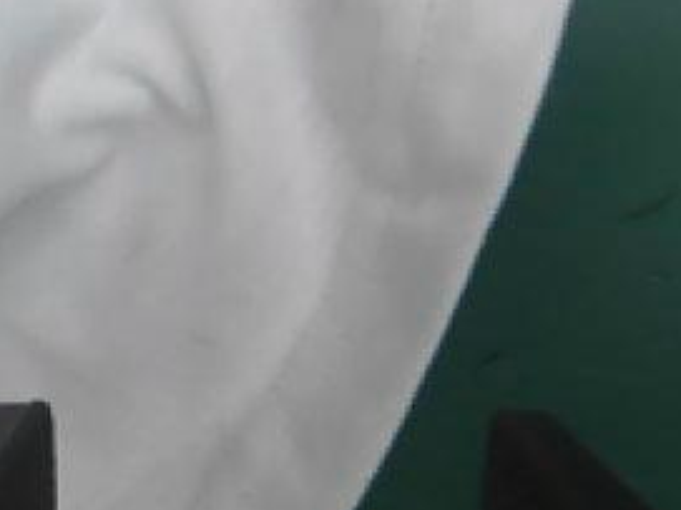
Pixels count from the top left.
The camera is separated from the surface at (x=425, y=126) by 17.2 centimetres.
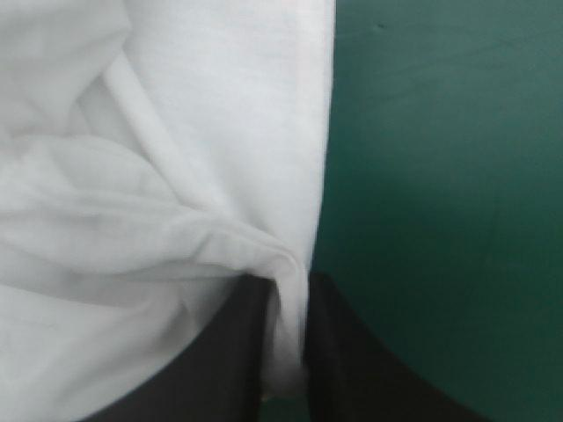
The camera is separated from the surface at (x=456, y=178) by 10.4 centimetres.
